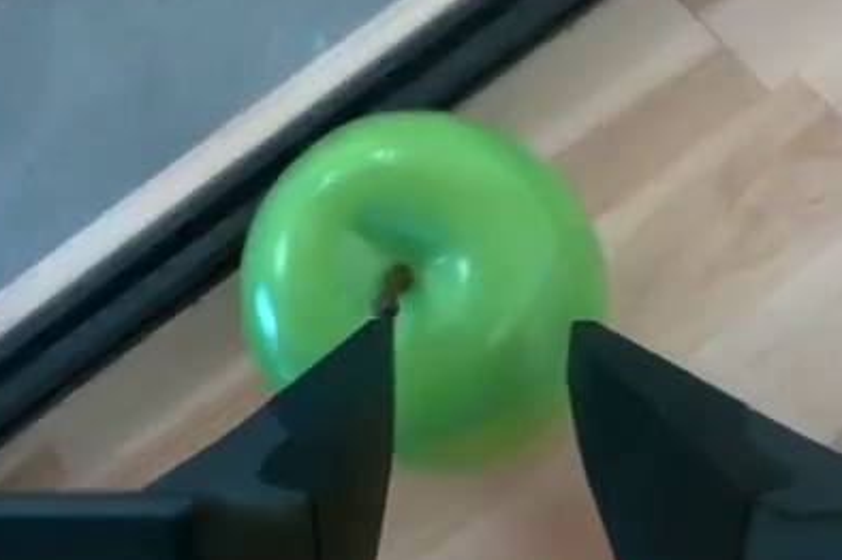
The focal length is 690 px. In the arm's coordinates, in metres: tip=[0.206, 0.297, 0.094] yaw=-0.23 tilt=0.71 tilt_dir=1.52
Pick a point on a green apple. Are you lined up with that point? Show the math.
Green apple: pixel (426, 274)
Where the gripper would land if lowered straight down: (492, 370)
Gap right in the picture ≈ -0.013 m
Gap up in the picture ≈ 0.019 m
Picture right, in the arm's axes = (cos(yaw), sin(yaw)) = (cos(-0.23), sin(-0.23)) = (0.974, -0.228)
Picture up, in the arm's axes = (-sin(yaw), cos(yaw)) = (0.228, 0.974)
Move = gap right * picture right + gap up * picture up = -0.013 * (0.974, -0.228) + 0.019 * (0.228, 0.974) = (-0.008, 0.021) m
Target = tip + move = (0.206, 0.297) + (-0.008, 0.021) = (0.198, 0.318) m
Length of the move = sqrt((-0.008)^2 + 0.021^2) = 0.022 m
Lined up (within 0.02 m)? 0.022 >= 0.02, so no
